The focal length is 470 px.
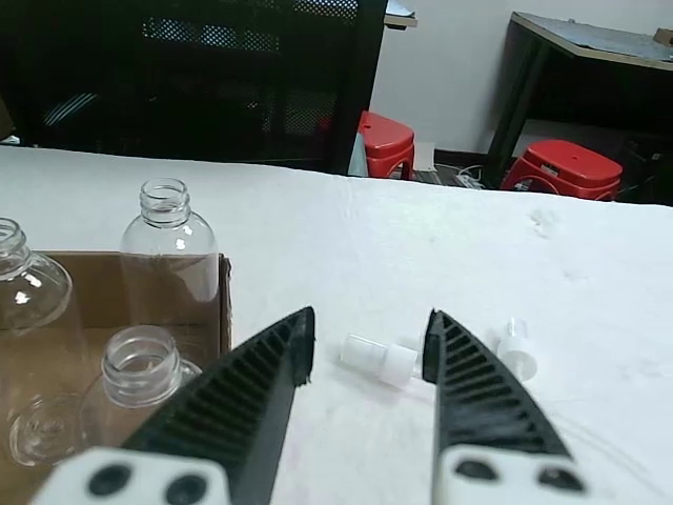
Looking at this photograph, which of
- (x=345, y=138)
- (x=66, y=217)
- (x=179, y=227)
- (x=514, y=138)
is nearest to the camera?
(x=179, y=227)

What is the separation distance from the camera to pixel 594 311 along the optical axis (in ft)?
1.346

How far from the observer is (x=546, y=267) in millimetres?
452

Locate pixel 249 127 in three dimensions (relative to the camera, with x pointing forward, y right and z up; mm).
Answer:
(663, -134, 174)

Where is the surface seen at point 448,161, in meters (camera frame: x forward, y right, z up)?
(2.260, 0.490, 0.435)

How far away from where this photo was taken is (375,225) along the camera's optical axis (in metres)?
0.458

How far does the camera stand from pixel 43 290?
192 millimetres

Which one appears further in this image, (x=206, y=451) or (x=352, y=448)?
(x=352, y=448)

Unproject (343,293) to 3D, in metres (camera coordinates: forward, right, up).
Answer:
(0.369, -0.002, -0.031)

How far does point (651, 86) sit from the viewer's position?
6.326ft

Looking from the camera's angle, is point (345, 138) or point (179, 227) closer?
point (179, 227)

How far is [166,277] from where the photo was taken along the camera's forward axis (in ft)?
0.795

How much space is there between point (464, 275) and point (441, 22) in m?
1.788

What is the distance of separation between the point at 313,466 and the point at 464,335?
166 mm

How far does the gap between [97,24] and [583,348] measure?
606 mm

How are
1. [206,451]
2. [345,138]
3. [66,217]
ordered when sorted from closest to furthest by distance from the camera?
[206,451] → [66,217] → [345,138]

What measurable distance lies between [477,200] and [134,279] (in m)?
0.399

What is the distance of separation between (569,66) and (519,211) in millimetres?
1656

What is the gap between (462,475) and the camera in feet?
0.245

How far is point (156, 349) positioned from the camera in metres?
0.190

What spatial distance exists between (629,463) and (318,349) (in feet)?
0.672

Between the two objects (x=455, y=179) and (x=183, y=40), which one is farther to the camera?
(x=455, y=179)

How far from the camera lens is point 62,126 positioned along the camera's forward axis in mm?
628
